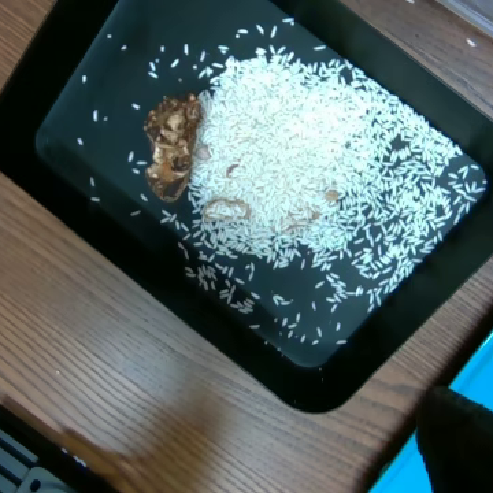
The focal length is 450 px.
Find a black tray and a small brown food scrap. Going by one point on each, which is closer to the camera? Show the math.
Black tray: pixel (314, 377), depth ≈ 28.9 cm
Small brown food scrap: pixel (174, 118), depth ≈ 25.4 cm
Depths: 25.4 < 28.9
Closer: small brown food scrap
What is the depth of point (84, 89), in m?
0.287
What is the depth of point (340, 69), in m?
0.258
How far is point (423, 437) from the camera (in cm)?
9.4
